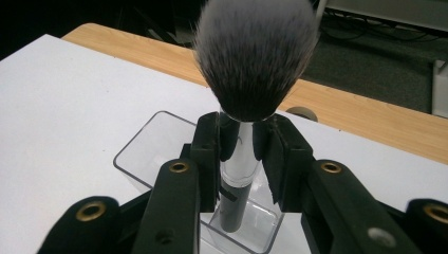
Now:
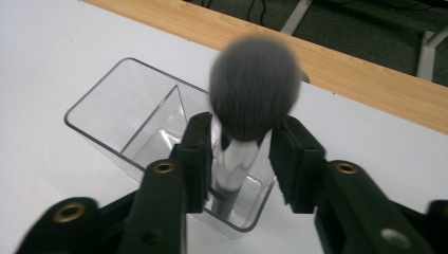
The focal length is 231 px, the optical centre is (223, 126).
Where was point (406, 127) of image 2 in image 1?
[411, 160]
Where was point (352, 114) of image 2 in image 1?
[358, 149]
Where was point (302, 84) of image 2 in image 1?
[310, 122]
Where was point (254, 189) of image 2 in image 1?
[269, 222]
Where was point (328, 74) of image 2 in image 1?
[334, 112]
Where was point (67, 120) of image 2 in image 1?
[115, 163]
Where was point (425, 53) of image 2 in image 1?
[438, 82]
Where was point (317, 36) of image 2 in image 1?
[326, 70]
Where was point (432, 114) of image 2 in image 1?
[439, 147]
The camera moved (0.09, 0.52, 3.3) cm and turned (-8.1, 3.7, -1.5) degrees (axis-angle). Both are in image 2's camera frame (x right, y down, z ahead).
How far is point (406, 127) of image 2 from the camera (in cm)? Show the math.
Same point in image 1: (411, 160)
Lens distortion: small
With the camera's turn undone = (411, 160) rotated by (8.1, -3.7, 1.5) degrees = (385, 131)
Parallax in x = 385 − 406 = -21 px
Pixels from centre = 385 − 223 = 162 px
Depth = (focal length × move right − pixels from centre × move ahead) / parallax = (231 × 0.09 − 162 × 3.3) / (-21) = (20.79 − 534.6) / (-21) = -513.81 / (-21) = 24.5 cm
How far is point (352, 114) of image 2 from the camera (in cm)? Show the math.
Same point in image 1: (358, 149)
Lens distortion: small
With the camera's turn undone = (358, 149) rotated by (8.1, -3.7, 1.5) degrees = (338, 119)
Parallax in x = 338 − 352 = -14 px
Pixels from centre = 338 − 223 = 115 px
Depth = (focal length × move right − pixels from centre × move ahead) / parallax = (231 × 0.09 − 115 × 3.3) / (-14) = (20.79 − 379.5) / (-14) = -358.71 / (-14) = 25.6 cm
